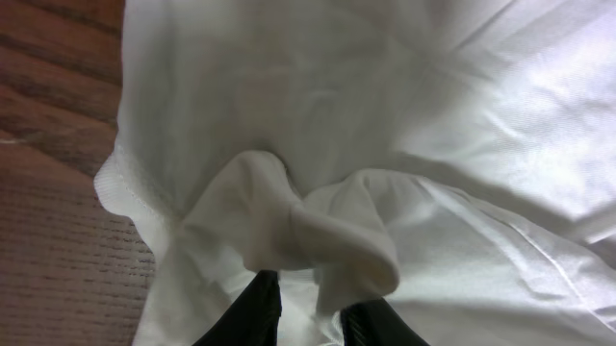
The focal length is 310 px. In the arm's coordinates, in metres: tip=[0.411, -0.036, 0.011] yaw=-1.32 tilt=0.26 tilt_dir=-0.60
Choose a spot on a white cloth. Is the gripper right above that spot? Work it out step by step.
White cloth: pixel (390, 91)
Where the gripper would land: (304, 272)
Gap right in the image: about 0.031 m
Gap up in the image: about 0.056 m
Image right, in the arm's axes = (cos(yaw), sin(yaw)) = (cos(-1.32), sin(-1.32)) = (0.248, -0.969)
Image up, in the arm's axes = (-sin(yaw), cos(yaw)) = (0.969, 0.248)
Move = gap right * image right + gap up * image up = 0.031 * (0.248, -0.969) + 0.056 * (0.969, 0.248) = (0.062, -0.016) m
Target = tip + move = (0.411, -0.036) + (0.062, -0.016) = (0.473, -0.052) m
Distance to move = sqrt(0.062^2 + (-0.016)^2) = 0.064 m
Lined up (within 0.02 m)? 0.064 >= 0.02, so no
